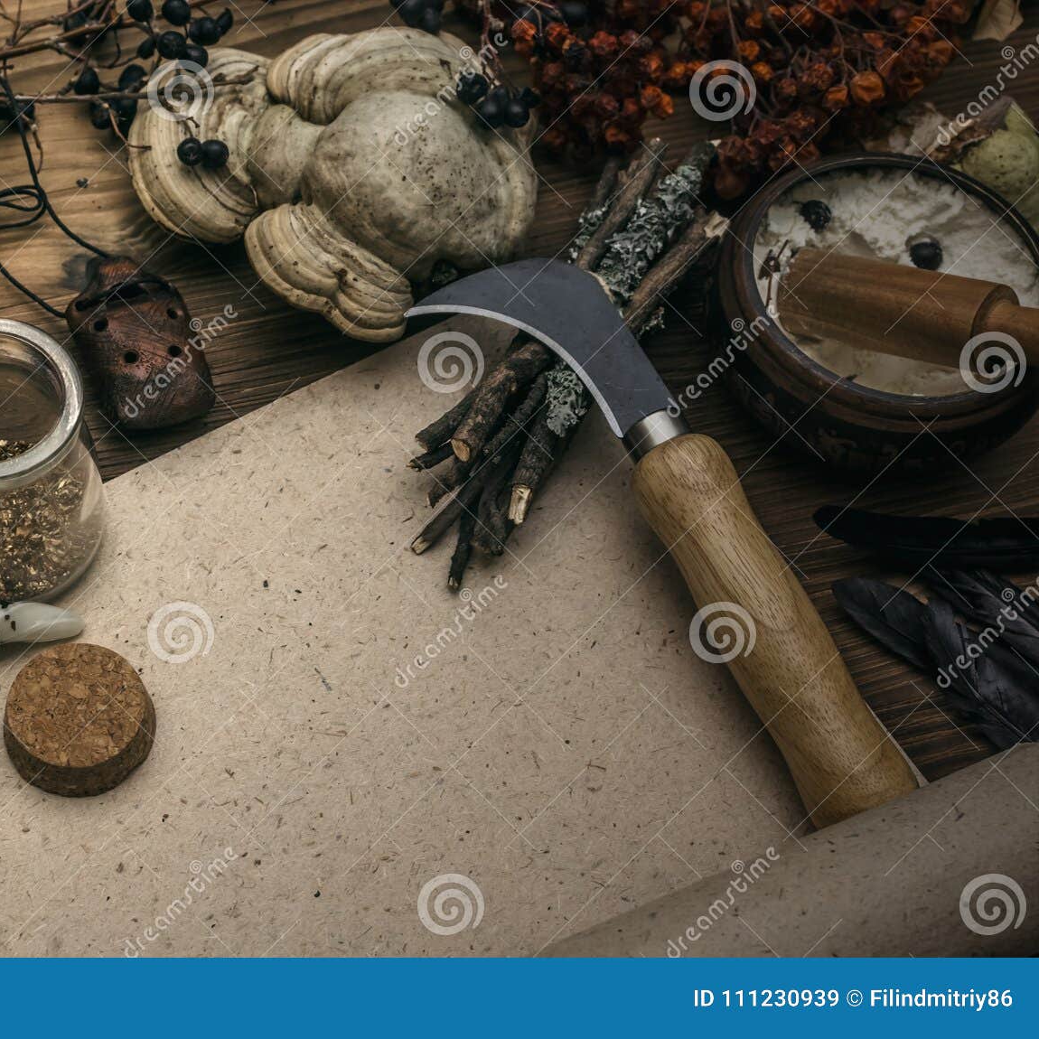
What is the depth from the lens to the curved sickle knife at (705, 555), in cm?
62.6
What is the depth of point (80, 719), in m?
0.616
